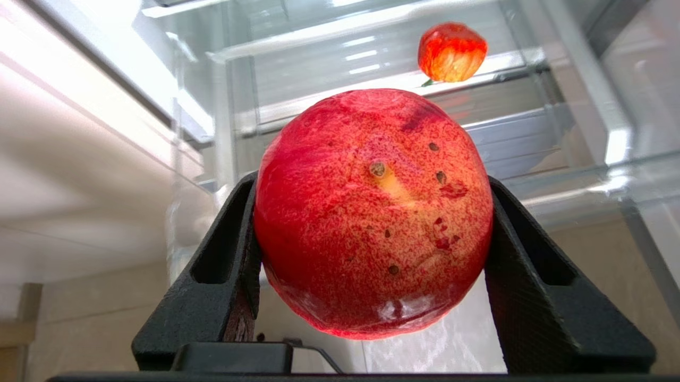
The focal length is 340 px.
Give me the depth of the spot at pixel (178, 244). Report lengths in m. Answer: Looking through the camera, the spot at pixel (178, 244) is about 0.297 metres away.
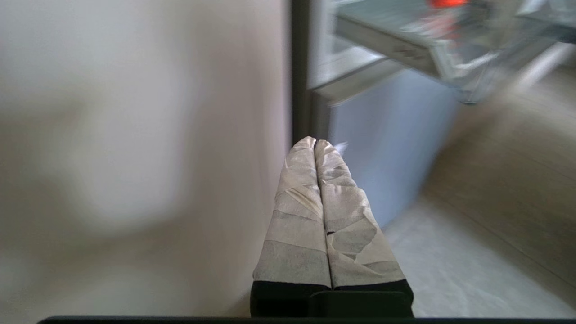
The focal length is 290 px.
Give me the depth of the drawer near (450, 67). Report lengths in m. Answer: Looking through the camera, the drawer near (450, 67) is about 0.382 metres away.
